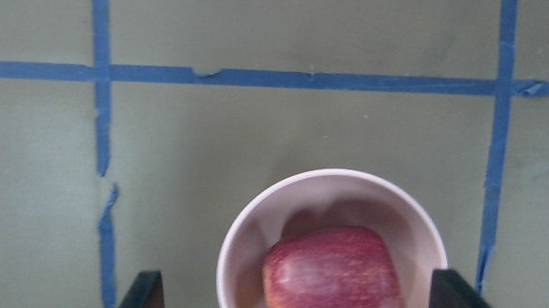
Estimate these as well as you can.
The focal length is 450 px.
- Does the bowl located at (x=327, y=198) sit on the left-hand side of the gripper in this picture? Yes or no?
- no
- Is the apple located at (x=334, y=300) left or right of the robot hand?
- right
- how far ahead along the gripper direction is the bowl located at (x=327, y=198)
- 10.6 cm
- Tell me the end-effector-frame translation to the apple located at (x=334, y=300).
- right 2.1 cm, down 3.0 cm and forward 4.7 cm
